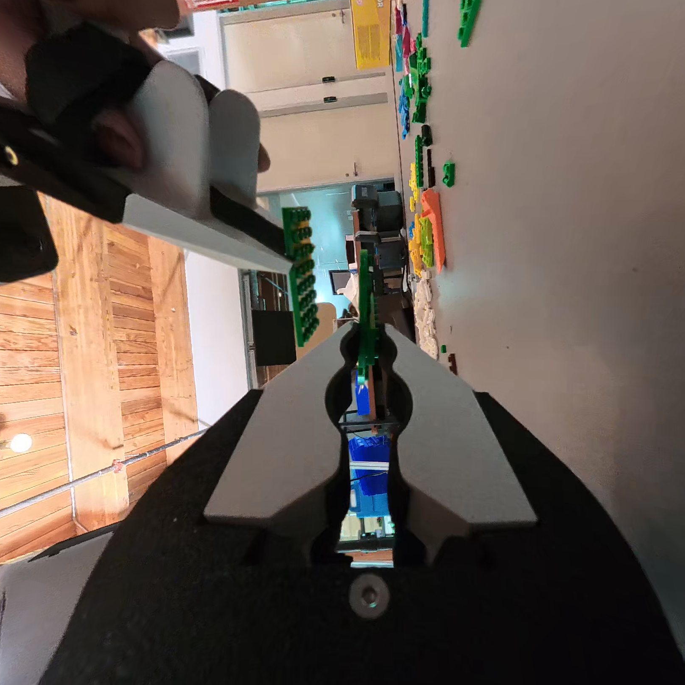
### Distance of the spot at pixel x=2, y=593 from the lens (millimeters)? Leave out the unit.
518

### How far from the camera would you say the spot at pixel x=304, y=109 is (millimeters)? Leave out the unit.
4341

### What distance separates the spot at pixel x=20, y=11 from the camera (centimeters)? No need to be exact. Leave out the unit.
13

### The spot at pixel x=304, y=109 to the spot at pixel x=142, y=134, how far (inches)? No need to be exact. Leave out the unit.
198

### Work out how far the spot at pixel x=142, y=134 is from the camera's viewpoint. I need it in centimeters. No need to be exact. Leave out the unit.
14

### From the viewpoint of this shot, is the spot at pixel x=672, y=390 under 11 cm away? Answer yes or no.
Yes

